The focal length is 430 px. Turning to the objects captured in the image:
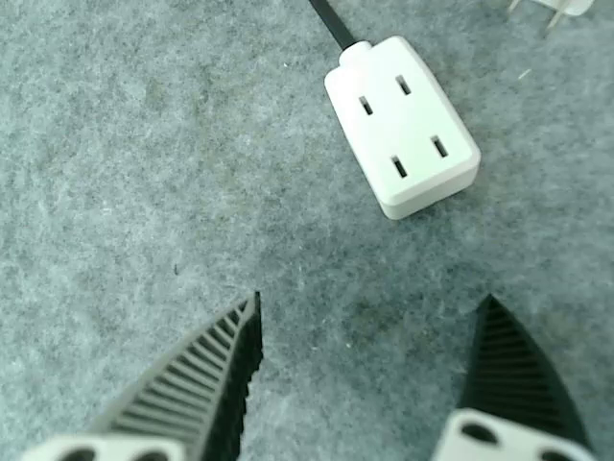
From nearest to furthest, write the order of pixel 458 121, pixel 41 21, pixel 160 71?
pixel 458 121
pixel 160 71
pixel 41 21

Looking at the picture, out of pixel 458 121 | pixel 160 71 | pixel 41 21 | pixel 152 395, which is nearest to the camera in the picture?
pixel 152 395

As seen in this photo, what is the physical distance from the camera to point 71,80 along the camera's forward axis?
0.187 metres

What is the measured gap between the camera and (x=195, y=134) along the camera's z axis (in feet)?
0.541

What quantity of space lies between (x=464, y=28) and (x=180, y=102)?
0.345ft

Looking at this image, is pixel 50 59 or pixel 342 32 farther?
pixel 50 59

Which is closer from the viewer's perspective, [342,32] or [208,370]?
[208,370]

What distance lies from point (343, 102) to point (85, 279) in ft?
0.394

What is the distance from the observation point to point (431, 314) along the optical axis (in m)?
0.133

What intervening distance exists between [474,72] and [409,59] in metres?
0.027

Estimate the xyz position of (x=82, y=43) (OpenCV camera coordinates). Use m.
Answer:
(-0.096, -0.081, 0.188)

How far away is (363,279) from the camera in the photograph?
0.140 metres

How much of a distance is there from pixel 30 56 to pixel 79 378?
0.144 meters

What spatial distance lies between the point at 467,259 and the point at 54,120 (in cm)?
17.5

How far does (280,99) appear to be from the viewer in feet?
0.515

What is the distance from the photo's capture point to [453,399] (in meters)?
0.127

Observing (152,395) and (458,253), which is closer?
(152,395)

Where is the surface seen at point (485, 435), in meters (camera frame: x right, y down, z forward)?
(0.029, 0.033, 0.071)

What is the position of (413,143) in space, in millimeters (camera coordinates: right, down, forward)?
(30, -24, 121)

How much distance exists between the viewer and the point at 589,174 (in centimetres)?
12.6

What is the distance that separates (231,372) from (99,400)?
99mm

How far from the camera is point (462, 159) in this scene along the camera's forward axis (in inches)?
4.57

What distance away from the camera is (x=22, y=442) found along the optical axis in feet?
0.554
